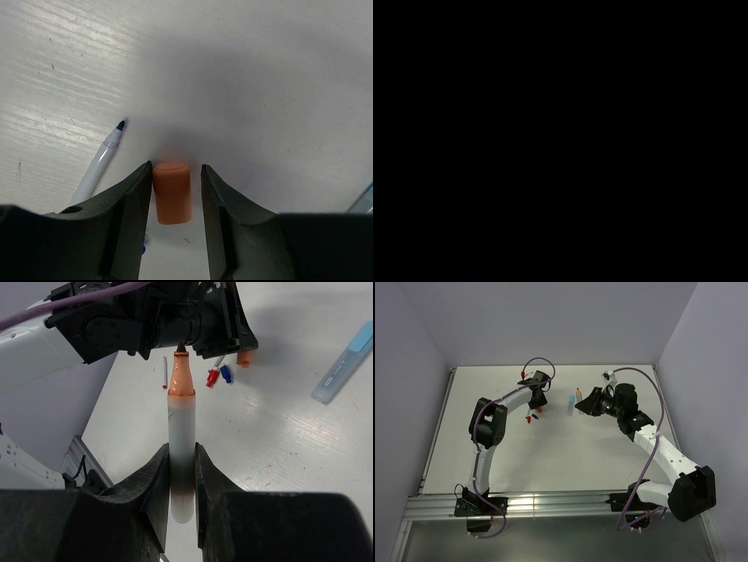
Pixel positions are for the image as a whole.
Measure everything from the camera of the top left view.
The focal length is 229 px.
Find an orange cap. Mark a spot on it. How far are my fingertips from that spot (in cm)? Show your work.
Where the fingertips would meet: at (176, 168), depth ≈ 14.9 cm
Orange cap: at (172, 192), depth ≈ 14.3 cm
Ahead = object depth - fingertip depth = 14.3 - 14.9 = -0.6 cm
Right of the fingertips ≈ -0.2 cm
Down from the fingertips ≈ 1.4 cm
Total distance = sqrt(ahead^2 + right^2 + down^2) = sqrt((-0.6)^2 + (-0.2)^2 + 1.4^2) = 1.5 cm
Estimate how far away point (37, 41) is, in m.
0.121
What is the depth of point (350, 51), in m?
0.142
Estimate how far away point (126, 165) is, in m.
0.150
